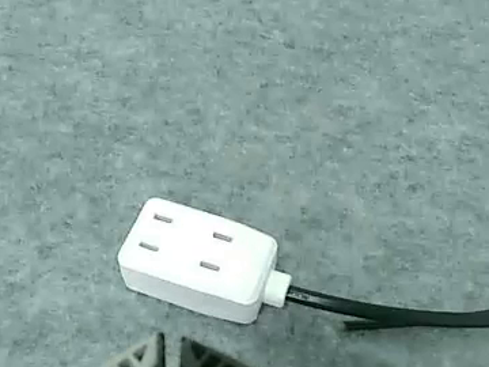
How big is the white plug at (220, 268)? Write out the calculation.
Real size ≈ 5.7 cm
Endpoints: (127, 237), (286, 290)
Apparent size = √((286 − 127)² + (290 − 237)²) = 168 px
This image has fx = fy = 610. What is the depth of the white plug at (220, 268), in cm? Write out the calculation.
Depth = focal length × real size ÷ apparent size = 610 × 5.7 ÷ 168 = 20.7 cm
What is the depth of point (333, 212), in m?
0.245
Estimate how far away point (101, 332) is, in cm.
20.7
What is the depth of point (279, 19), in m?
0.317
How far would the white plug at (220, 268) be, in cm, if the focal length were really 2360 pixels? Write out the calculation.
Depth = focal length × real size ÷ apparent size = 2360 × 5.7 ÷ 168 = 80.1 cm
